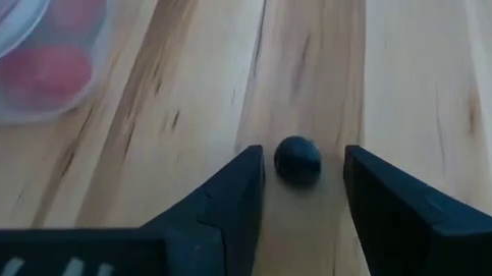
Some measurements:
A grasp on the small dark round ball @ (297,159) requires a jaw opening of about 1.5 cm.
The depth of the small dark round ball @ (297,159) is 10.7 cm.
